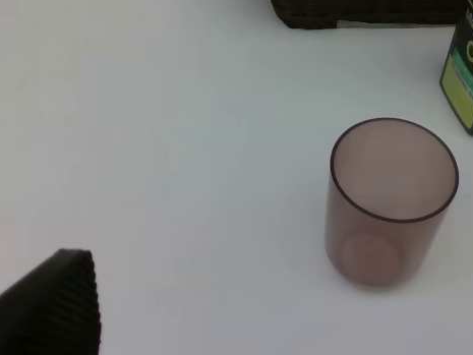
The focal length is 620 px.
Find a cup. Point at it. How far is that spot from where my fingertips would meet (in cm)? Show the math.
Where the fingertips would meet: at (298, 265), depth ~ 12.4 cm
Cup: at (394, 172), depth ~ 37.9 cm
Ahead = object depth - fingertip depth = 37.9 - 12.4 = 25.5 cm
Right of the fingertips ~ 6.6 cm
Down from the fingertips ~ 0.5 cm
Total distance = sqrt(ahead**2 + right**2 + down**2) = sqrt(25.5**2 + 6.6**2 + 0.5**2) = 26.3 cm
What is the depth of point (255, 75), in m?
0.50
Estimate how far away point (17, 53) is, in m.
0.51
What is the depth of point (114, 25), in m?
0.53
